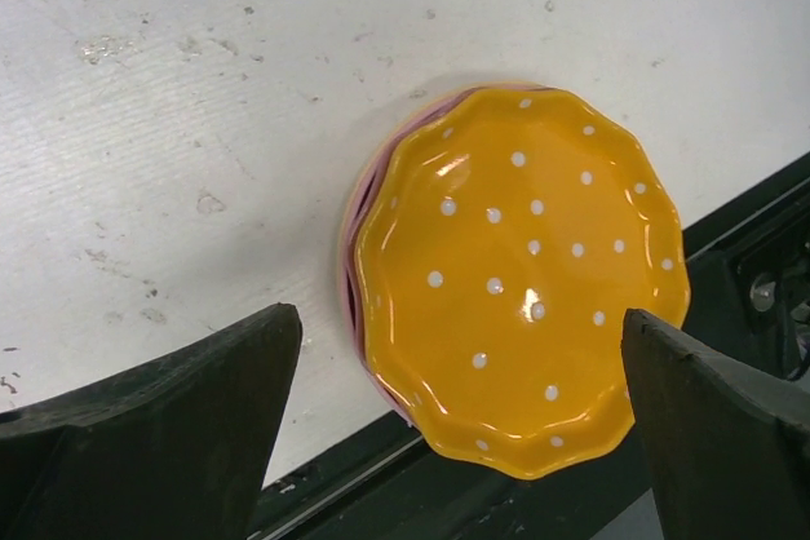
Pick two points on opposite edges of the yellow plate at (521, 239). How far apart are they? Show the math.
Actual size ≈ 19.3 cm
Edges: (434, 448), (598, 113)
Size in pixels = √((598 − 434)² + (448 − 113)²) = 373 px
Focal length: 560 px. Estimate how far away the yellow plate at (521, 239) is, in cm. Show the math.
Depth = focal length × actual size / size in pixels = 560 × 19.3 / 373 = 29.0 cm
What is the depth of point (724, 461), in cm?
8.6
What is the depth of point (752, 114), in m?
0.423
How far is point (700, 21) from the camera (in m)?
0.391
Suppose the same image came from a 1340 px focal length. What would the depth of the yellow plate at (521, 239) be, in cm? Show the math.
Depth = focal length × actual size / size in pixels = 1340 × 19.3 / 373 = 69.3 cm
